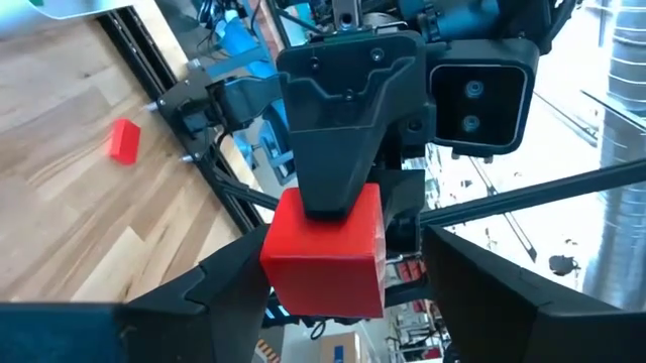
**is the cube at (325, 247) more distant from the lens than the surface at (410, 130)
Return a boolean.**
False

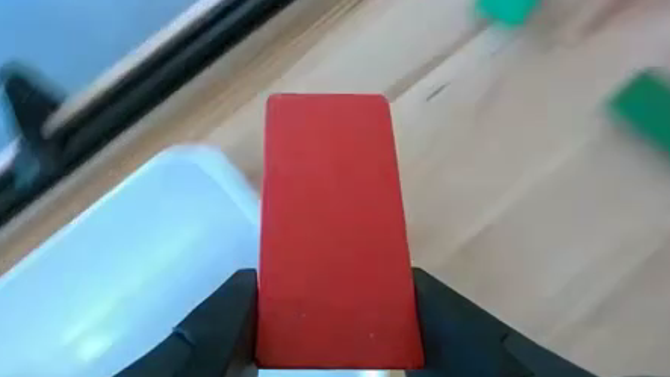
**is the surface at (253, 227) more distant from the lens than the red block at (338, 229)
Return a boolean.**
True

